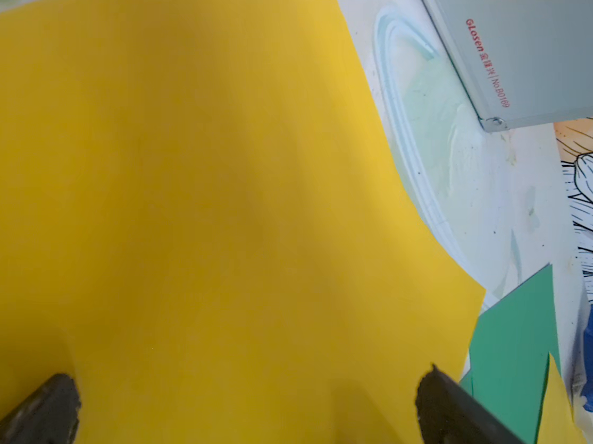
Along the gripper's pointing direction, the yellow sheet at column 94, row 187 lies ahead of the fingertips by 2.9 cm.
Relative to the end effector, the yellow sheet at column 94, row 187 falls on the left.
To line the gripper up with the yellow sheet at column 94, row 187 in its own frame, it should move 4.5 cm left and 4.4 cm up.
